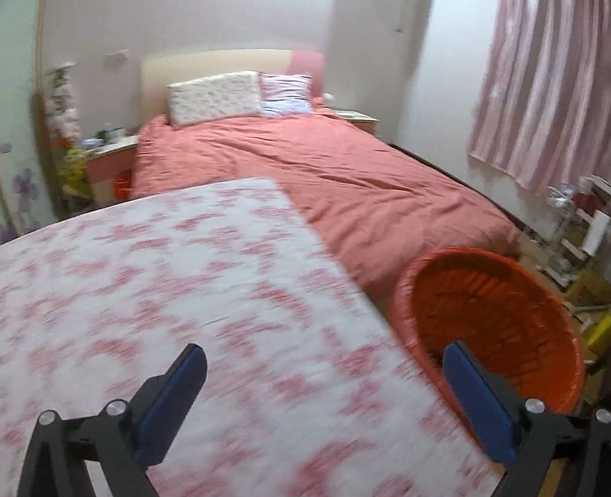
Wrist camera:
- Is it pixel (303, 100) or pixel (420, 72) that's closer to the camera?
- pixel (303, 100)
- how far between pixel (184, 87) and pixel (172, 100)
- 0.4 ft
- Say which is more distant from the camera: pixel (532, 283) or pixel (391, 231).
- pixel (391, 231)
- how far between pixel (391, 231) and pixel (420, 72)
- 8.6 ft
- What is the depth value of pixel (343, 288)?
- 0.9 ft
- How far is pixel (172, 100) from me, looking through this camera?
- 5.4 ft
- How much distance separates the camera from pixel (184, 87)?
- 5.5 ft
- Distance from pixel (343, 288) to pixel (303, 100)?
- 7.2 ft
